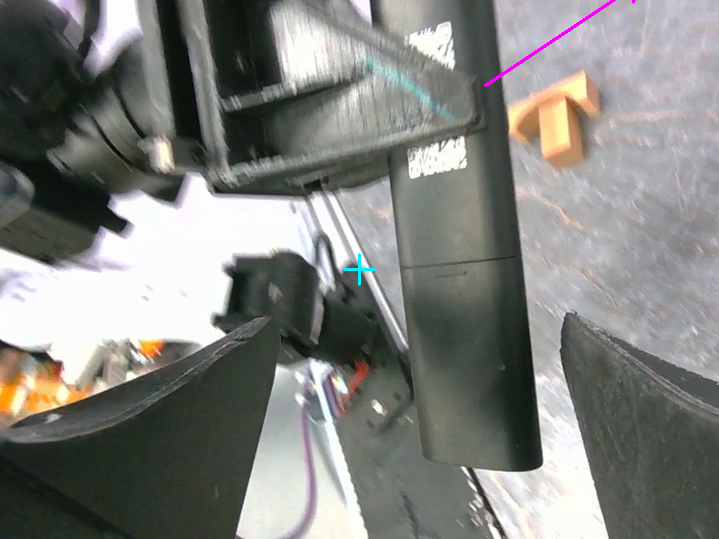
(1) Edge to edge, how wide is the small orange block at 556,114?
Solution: 7 cm.
